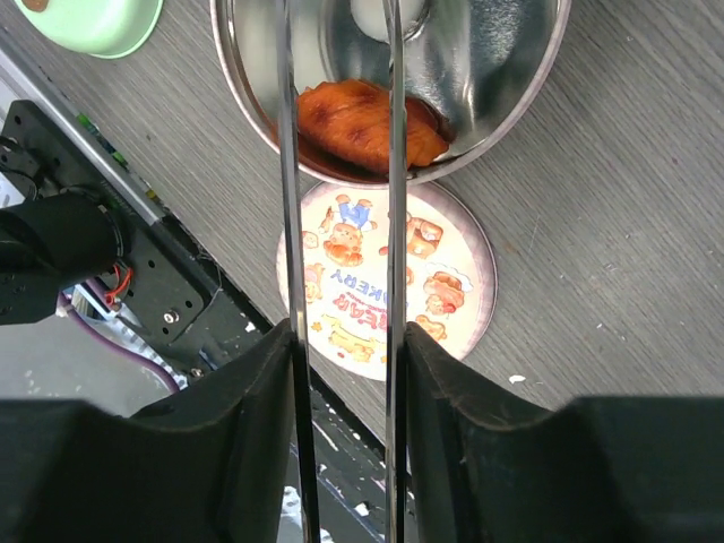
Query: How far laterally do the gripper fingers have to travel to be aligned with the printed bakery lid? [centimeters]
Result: 0.4 cm to the left
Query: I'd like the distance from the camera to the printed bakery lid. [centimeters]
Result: 25.1 cm
